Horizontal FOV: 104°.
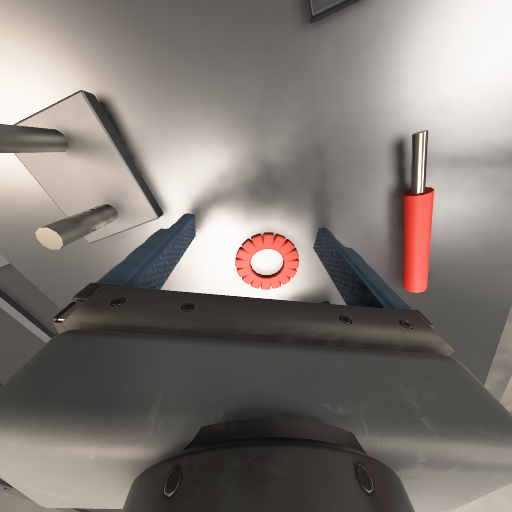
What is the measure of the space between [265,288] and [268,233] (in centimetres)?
6.7

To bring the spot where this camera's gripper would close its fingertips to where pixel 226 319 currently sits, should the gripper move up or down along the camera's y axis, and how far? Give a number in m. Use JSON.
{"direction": "down", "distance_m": 0.047}

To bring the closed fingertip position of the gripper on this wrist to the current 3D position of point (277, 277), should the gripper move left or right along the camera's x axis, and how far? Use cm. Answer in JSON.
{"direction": "right", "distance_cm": 2.4}

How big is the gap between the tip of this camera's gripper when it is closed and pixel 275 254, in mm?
34

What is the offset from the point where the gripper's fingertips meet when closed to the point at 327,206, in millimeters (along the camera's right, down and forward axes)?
(69, -24, -11)

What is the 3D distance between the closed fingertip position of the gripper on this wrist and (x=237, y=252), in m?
0.030

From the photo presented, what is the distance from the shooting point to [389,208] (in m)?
0.197

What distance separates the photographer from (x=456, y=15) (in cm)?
13.5

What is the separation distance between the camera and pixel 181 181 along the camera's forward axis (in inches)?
7.20

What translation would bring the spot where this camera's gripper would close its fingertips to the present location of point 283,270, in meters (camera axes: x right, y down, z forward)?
(0.030, 0.041, 0.014)

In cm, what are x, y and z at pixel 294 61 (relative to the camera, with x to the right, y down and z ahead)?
(2.8, -14.2, 14.5)

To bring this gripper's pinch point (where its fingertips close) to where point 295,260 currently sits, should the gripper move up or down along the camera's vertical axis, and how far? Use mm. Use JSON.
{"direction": "down", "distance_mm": 30}

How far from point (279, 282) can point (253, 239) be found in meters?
0.062

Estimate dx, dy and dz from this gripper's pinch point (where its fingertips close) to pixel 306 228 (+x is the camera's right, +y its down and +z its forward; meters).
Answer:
(0.052, -0.003, -0.001)

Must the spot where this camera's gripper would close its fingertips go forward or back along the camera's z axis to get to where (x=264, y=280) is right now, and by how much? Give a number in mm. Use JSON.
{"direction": "forward", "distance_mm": 20}

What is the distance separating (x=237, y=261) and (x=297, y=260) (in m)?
0.065

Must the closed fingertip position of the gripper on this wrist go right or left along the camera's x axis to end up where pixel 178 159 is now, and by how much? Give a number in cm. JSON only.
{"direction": "left", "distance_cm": 6.9}

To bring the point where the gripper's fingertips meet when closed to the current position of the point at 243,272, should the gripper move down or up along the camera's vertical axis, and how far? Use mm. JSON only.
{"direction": "down", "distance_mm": 43}

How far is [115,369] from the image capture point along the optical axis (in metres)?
0.049

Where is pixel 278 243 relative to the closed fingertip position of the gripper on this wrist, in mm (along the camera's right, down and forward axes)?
(22, 12, -2)
